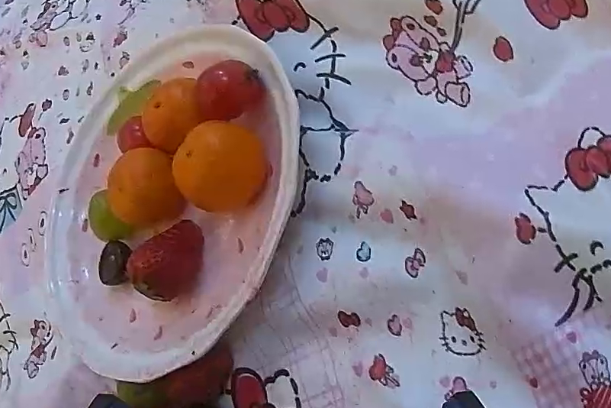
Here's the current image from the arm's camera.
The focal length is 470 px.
Q1. Based on the photo, is the red strawberry at (165, 264) too wide to grip with fingers that open to 0.06 meters? Answer yes or no.
A1. No

Q2. With respect to the small round dark purple-black grape at (114, 257), what is the relative position of the red strawberry at (165, 264) along the camera's left/right, up/down and forward/back axes? (in m) A rough figure will do.
A2. Right by 0.04 meters, then down by 0.00 meters, then back by 0.04 meters

